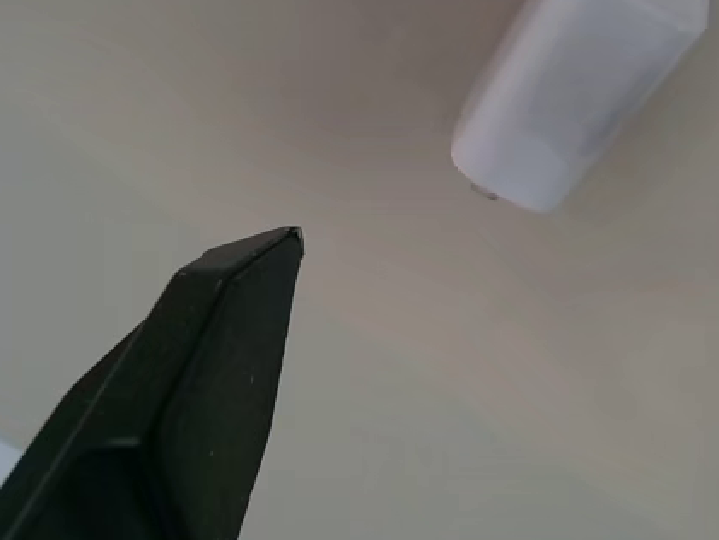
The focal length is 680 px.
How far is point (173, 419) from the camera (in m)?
0.061
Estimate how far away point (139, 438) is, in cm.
5.7
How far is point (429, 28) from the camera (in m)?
0.136
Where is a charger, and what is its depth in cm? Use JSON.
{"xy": [581, 46], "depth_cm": 11.5}
